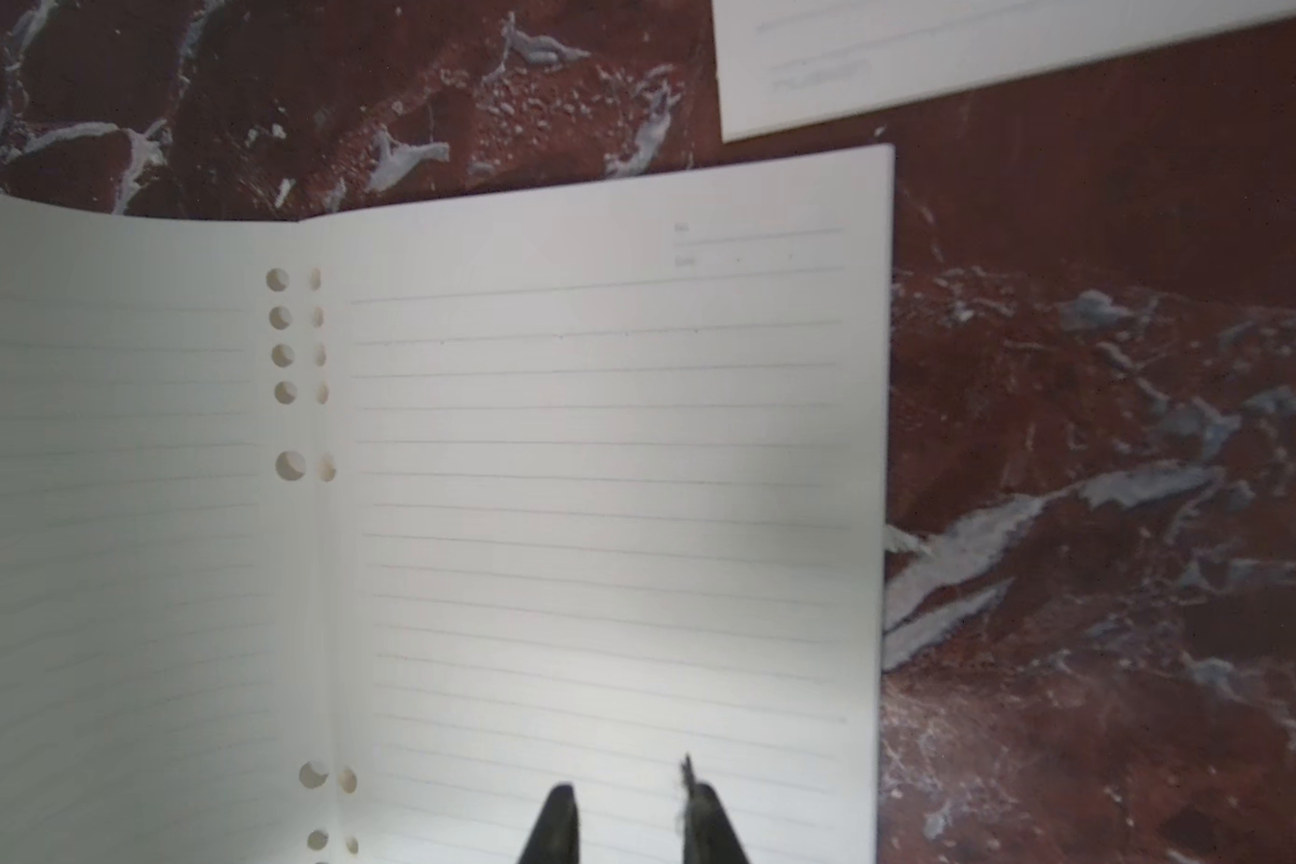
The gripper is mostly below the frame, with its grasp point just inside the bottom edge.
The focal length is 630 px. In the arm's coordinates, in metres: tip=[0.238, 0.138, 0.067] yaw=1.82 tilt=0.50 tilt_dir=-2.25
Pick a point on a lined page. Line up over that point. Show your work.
Lined page: at (614, 413)
Going straight down, the gripper lands at: (706, 670)
Gap right in the picture ~ -0.024 m
Gap up in the picture ~ 0.057 m
Picture right, in the arm's axes = (cos(yaw), sin(yaw)) = (cos(1.82), sin(1.82)) = (-0.247, 0.969)
Picture up, in the arm's axes = (-sin(yaw), cos(yaw)) = (-0.969, -0.247)
Move = gap right * picture right + gap up * picture up = -0.024 * (-0.247, 0.969) + 0.057 * (-0.969, -0.247) = (-0.049, -0.037) m
Goal = tip + move = (0.238, 0.138) + (-0.049, -0.037) = (0.189, 0.101) m
Distance to move = sqrt((-0.049)**2 + (-0.037)**2) = 0.061 m
Lined up before moving (within 0.02 m)? 0.061 >= 0.02, so no
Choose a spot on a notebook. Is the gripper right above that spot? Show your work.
Notebook: at (265, 542)
Going straight down, the gripper lands at: (706, 670)
Gap right in the picture ~ -0.127 m
Gap up in the picture ~ 0.022 m
Picture right, in the arm's axes = (cos(yaw), sin(yaw)) = (cos(1.82), sin(1.82)) = (-0.247, 0.969)
Picture up, in the arm's axes = (-sin(yaw), cos(yaw)) = (-0.969, -0.247)
Move = gap right * picture right + gap up * picture up = -0.127 * (-0.247, 0.969) + 0.022 * (-0.969, -0.247) = (0.010, -0.128) m
Goal = tip + move = (0.238, 0.138) + (0.010, -0.128) = (0.248, 0.010) m
Distance to move = sqrt(0.010**2 + (-0.128)**2) = 0.128 m
Lined up (within 0.02 m)? 0.128 >= 0.02, so no
